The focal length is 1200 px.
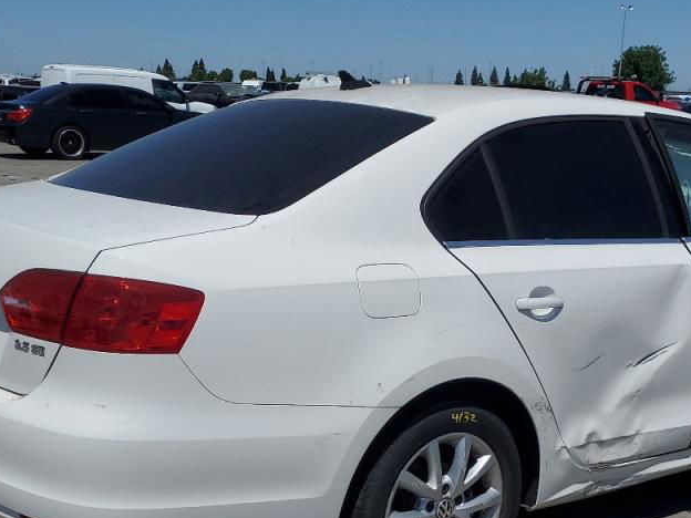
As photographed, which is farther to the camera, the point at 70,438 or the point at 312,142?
the point at 312,142

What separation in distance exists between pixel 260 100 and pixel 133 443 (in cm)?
191

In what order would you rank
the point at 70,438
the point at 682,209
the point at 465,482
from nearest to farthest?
the point at 70,438 < the point at 465,482 < the point at 682,209

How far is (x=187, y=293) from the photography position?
3.31 m

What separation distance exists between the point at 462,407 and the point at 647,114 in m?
1.62

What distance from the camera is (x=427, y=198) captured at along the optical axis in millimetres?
3863

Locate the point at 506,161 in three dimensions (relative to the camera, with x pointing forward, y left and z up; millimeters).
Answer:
(4171, -560, 340)

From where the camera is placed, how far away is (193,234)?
11.4 feet

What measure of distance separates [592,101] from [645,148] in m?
0.27

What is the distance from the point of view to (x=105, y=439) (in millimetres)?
3227

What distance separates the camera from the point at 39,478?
3317mm

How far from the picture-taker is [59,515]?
328 centimetres

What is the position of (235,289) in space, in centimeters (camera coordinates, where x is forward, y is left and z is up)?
(336, 30, -9)

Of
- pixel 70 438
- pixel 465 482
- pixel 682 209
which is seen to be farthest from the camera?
pixel 682 209

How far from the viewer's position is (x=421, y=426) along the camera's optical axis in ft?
12.0

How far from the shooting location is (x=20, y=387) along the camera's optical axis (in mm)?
3448

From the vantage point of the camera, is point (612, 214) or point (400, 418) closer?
point (400, 418)

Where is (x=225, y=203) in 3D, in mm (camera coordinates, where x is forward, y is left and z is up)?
(3763, 368, 170)

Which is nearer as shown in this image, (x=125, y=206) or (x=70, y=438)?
(x=70, y=438)

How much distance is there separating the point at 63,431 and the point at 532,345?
5.08ft

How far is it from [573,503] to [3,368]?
2.56 metres

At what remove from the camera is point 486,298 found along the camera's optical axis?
12.6 feet

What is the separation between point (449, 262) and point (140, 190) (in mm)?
1071
